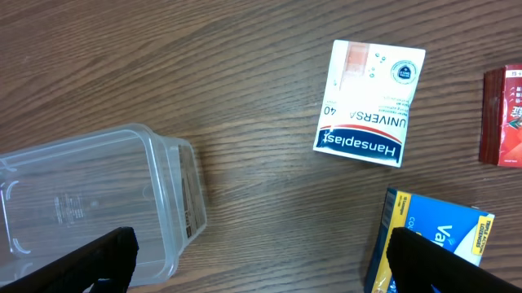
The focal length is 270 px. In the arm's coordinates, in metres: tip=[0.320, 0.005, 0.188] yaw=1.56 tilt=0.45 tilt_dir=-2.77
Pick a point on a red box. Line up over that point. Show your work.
Red box: at (501, 143)
Going straight down, the gripper lands at: (291, 174)
Error right in the image ≈ 0.183 m
Error up in the image ≈ 0.036 m
Image right, in the arm's axes = (cos(yaw), sin(yaw)) = (cos(1.56), sin(1.56)) = (0.011, 1.000)
Image up, in the arm's axes = (-sin(yaw), cos(yaw)) = (-1.000, 0.011)
Move = error right × image right + error up × image up = 0.183 × (0.011, 1.000) + 0.036 × (-1.000, 0.011) = (-0.034, 0.183) m
Goal = tip + move = (0.320, 0.005) + (-0.034, 0.183) = (0.286, 0.188) m
Distance to move = √((-0.034)² + 0.183²) = 0.186 m
Lined up to begin with (within 0.02 m)? 0.186 ≥ 0.02, so no
